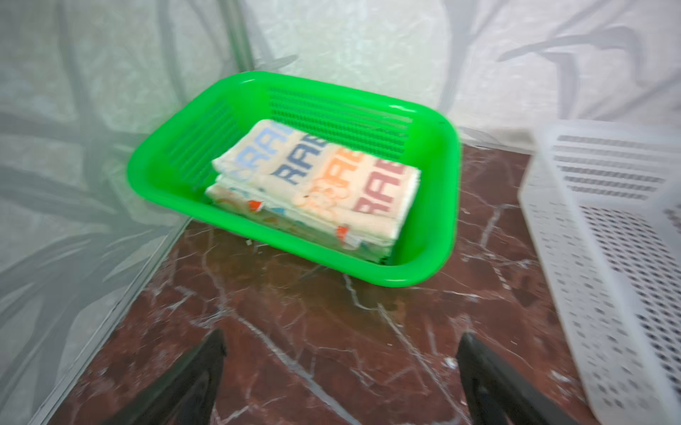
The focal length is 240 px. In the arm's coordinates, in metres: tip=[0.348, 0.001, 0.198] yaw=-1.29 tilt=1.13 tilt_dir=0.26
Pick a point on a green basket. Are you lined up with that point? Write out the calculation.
Green basket: pixel (387, 277)
Where the gripper would land if lowered straight down: (331, 387)
Error right in the picture: about 0.046 m
Error up in the picture: about 0.067 m
Picture right, in the arm's axes = (cos(yaw), sin(yaw)) = (cos(-1.29), sin(-1.29)) = (0.277, -0.961)
Picture up, in the arm's axes = (-sin(yaw), cos(yaw)) = (0.961, 0.277)
Move = error right * picture right + error up * picture up = 0.046 * (0.277, -0.961) + 0.067 * (0.961, 0.277) = (0.077, -0.026) m
New position = tip + move = (0.348, 0.001) + (0.077, -0.026) = (0.425, -0.025) m
Distance to move = sqrt(0.077^2 + (-0.026)^2) = 0.081 m
Lined up (within 0.02 m)? 0.081 >= 0.02, so no
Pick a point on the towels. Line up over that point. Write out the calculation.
Towels: pixel (313, 184)
Where the gripper would land if lowered straight down: (331, 387)
Error right in the picture: about -0.028 m
Error up in the picture: about 0.211 m
Picture right, in the arm's axes = (cos(yaw), sin(yaw)) = (cos(-1.29), sin(-1.29)) = (0.277, -0.961)
Picture up, in the arm's axes = (-sin(yaw), cos(yaw)) = (0.961, 0.277)
Move = error right * picture right + error up * picture up = -0.028 * (0.277, -0.961) + 0.211 * (0.961, 0.277) = (0.195, 0.085) m
New position = tip + move = (0.348, 0.001) + (0.195, 0.085) = (0.543, 0.086) m
Distance to move = sqrt(0.195^2 + 0.085^2) = 0.213 m
Lined up to begin with (within 0.02 m)? 0.213 >= 0.02, so no
